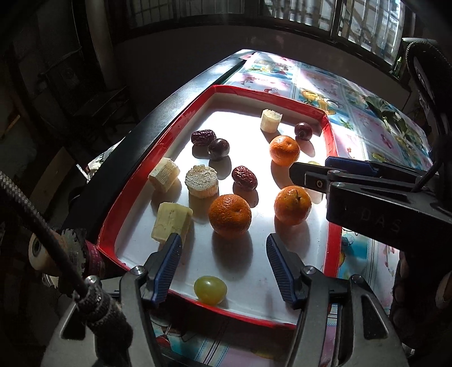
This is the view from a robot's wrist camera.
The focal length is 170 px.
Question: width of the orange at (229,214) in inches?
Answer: 1.4in

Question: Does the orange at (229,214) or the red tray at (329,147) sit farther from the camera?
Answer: The red tray

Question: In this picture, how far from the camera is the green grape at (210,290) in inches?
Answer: 4.6in

